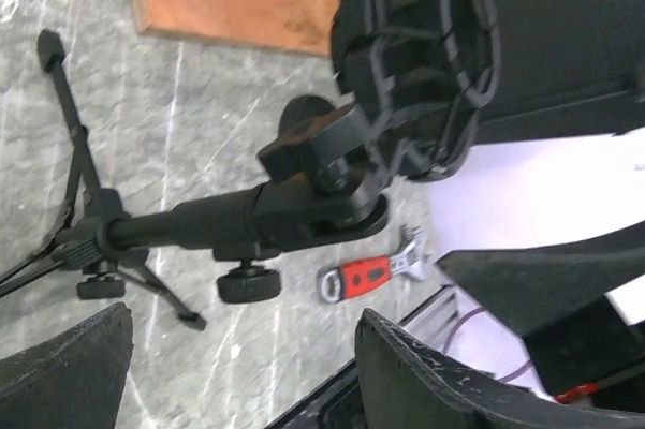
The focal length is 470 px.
**What distance along the pointing axis separates the jaws from the wrench in metres? Reply in plain English.**
0.197 m more.

**sideways move needed to align with the wrench in metres? Reply in plain English.**
Something like 0.091 m to the right.

